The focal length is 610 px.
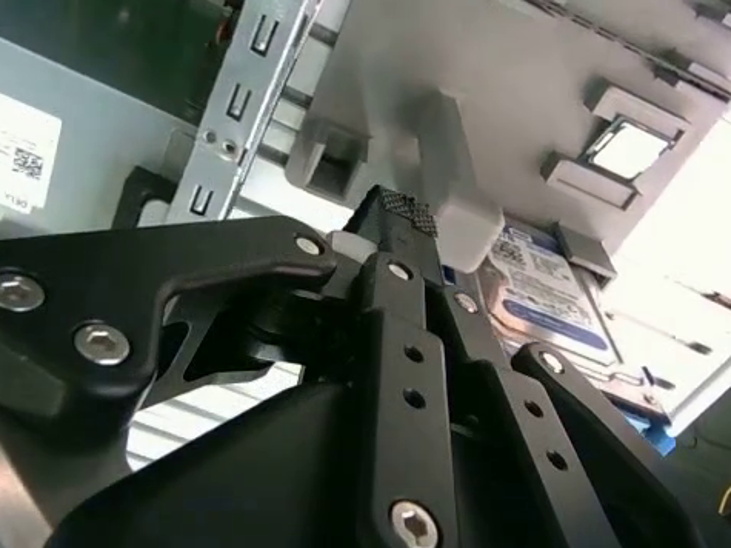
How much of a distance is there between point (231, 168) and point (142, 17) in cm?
10.8

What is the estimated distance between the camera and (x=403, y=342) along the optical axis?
0.312 feet

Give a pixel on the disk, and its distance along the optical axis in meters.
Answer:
[547,299], 0.313 meters

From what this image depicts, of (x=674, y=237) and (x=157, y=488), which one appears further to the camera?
(x=674, y=237)

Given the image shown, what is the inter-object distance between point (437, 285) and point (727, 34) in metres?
0.296

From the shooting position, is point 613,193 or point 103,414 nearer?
point 103,414

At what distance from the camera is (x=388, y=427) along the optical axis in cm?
7.6

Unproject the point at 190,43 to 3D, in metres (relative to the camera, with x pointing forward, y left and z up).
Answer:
(0.256, 0.075, 0.098)

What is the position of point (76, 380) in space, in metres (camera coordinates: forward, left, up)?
(0.066, 0.031, -0.012)

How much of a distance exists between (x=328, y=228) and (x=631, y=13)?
8.42 inches

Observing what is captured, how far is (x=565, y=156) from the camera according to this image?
1.191ft

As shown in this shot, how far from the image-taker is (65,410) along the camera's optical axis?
0.066m

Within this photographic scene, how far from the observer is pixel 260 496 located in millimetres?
67

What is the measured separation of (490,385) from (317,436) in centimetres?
3.3

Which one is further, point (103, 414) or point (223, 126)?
point (223, 126)

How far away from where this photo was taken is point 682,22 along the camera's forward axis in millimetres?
322

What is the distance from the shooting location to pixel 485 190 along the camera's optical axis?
378mm

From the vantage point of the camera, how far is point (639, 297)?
0.431 metres
